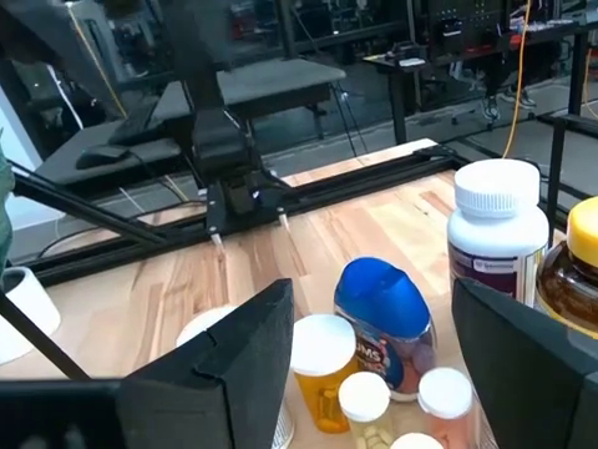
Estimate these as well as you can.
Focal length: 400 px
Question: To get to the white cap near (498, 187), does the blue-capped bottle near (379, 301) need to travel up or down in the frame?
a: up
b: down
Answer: a

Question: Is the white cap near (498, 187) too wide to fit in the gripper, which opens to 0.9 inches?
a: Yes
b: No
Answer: a

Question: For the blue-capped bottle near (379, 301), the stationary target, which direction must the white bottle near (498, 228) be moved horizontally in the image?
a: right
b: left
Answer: b

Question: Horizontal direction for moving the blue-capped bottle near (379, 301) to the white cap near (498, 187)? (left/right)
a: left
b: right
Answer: b

